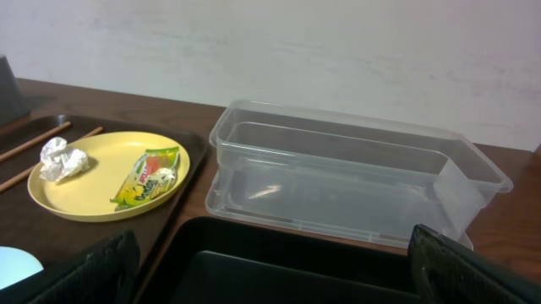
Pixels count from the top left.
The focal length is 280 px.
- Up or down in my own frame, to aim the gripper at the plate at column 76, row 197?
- down
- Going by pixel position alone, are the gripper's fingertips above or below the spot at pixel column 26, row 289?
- above
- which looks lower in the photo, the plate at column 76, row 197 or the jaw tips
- the jaw tips
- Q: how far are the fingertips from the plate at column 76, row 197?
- 32.3 centimeters
